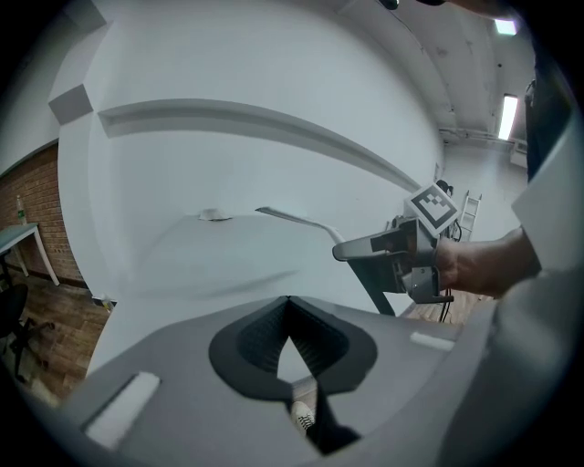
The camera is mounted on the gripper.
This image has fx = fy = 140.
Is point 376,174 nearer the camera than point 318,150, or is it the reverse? point 318,150
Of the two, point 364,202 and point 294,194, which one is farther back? point 364,202
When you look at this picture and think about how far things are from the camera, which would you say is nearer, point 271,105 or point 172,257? point 172,257
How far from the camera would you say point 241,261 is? 18.8 inches
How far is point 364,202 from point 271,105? 55.1 inches
